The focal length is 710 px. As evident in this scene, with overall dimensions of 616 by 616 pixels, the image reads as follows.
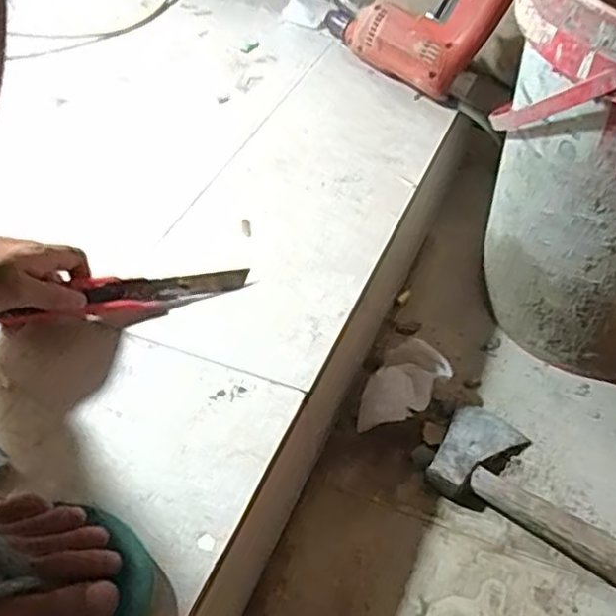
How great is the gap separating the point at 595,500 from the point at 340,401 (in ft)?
0.86

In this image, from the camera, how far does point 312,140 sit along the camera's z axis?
2.716 feet

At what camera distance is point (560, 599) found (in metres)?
0.57

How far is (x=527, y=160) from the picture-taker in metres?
0.65

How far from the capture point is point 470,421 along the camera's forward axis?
2.232 feet

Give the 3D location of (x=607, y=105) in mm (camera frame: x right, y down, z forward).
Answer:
(235, -159, 538)

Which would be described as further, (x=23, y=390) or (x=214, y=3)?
(x=214, y=3)

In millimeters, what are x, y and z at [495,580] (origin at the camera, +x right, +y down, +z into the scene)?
(161, 235, 581)

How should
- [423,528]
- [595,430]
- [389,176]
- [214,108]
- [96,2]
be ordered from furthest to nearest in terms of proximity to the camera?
[96,2] > [214,108] > [389,176] > [595,430] > [423,528]

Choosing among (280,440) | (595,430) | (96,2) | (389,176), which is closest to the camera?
(280,440)

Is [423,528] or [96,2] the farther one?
[96,2]

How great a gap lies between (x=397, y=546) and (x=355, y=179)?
383mm

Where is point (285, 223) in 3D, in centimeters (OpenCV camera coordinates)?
(-2.0, -8.2, 71.0)

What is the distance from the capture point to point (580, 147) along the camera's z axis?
0.58 meters

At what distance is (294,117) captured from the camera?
860 millimetres

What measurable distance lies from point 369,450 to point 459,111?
17.56 inches

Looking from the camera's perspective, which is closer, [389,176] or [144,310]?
[144,310]

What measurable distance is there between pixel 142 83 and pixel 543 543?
2.274 ft

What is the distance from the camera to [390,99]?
88.4 cm

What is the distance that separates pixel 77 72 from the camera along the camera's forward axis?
2.924 ft

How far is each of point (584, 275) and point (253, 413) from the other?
339 millimetres

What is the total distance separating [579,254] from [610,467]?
21.0 cm

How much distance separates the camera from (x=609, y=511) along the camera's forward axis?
2.064 ft
